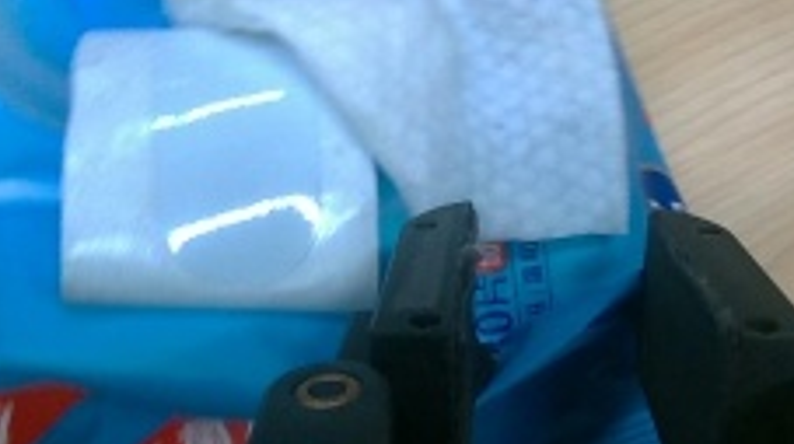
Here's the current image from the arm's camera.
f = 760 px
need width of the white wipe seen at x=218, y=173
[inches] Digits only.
2
